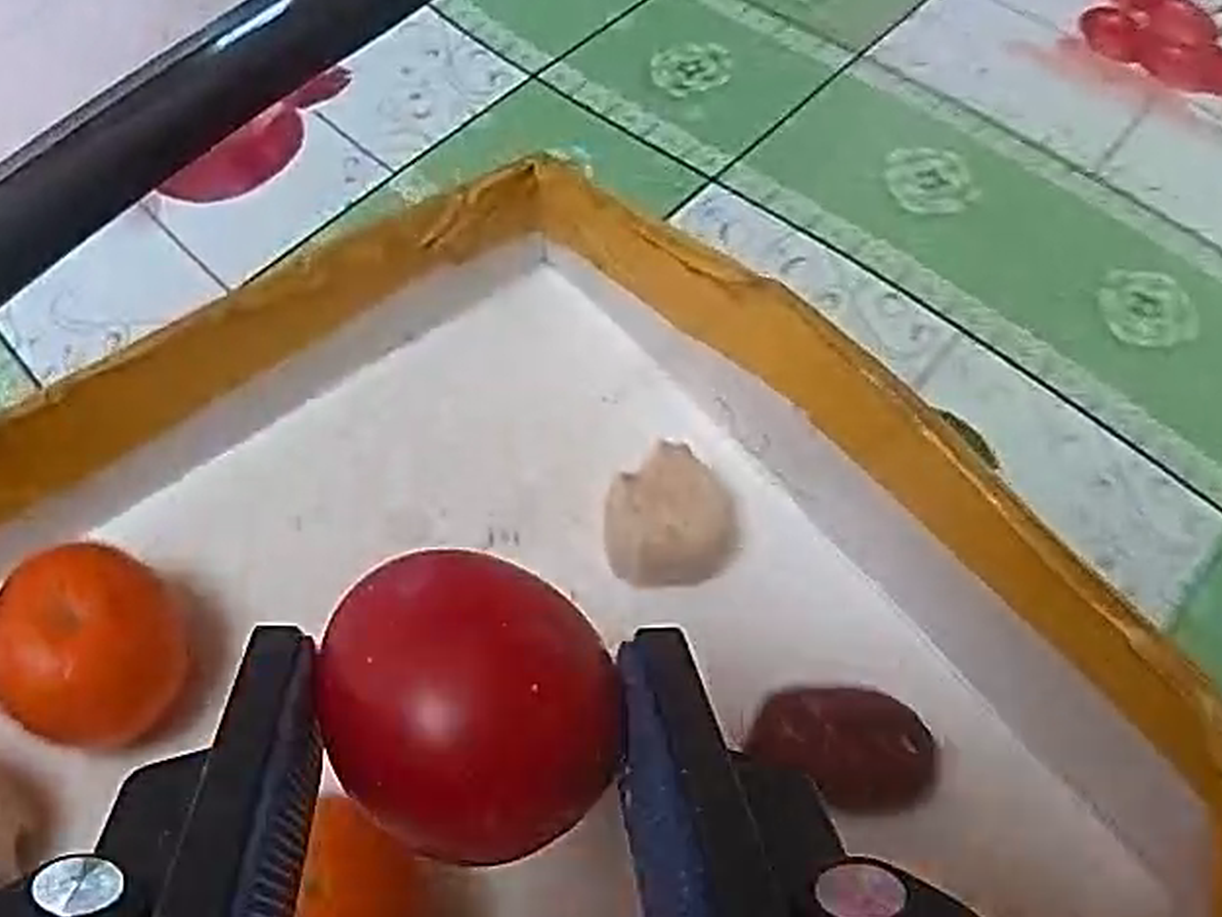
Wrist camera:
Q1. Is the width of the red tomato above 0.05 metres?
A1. No

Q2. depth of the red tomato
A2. 0.105 metres

